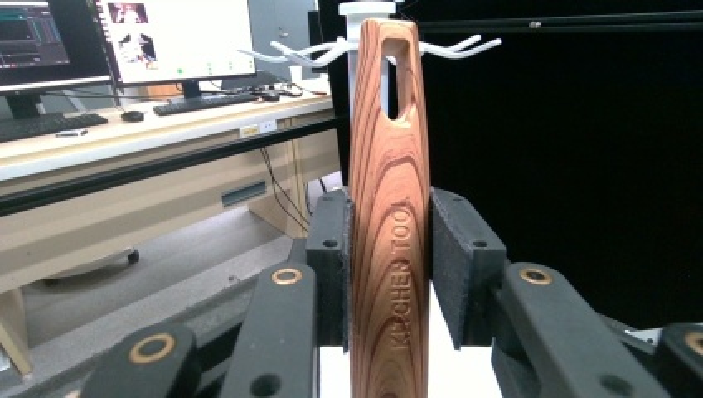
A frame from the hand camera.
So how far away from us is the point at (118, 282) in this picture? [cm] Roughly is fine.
178 centimetres
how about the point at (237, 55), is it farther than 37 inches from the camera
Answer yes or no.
yes
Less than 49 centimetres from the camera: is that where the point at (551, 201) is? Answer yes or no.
no
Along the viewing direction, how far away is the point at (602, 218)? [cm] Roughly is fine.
96 centimetres
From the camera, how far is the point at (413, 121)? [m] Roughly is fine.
0.10 metres
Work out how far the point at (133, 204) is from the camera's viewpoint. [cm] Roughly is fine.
139 centimetres
